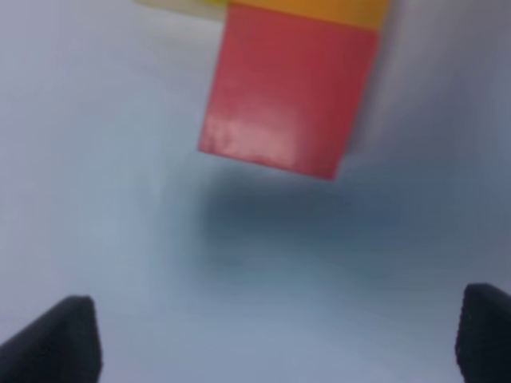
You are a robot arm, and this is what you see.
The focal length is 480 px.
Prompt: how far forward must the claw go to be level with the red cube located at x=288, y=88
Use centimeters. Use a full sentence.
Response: The gripper's remaining advance to be level with the red cube located at x=288, y=88 is 3.2 centimeters.

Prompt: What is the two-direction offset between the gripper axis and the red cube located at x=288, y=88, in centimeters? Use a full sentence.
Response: The lateral and vertical move bringing the gripper in line with the red cube located at x=288, y=88 is 0.7 centimeters right and 4.9 centimeters up.

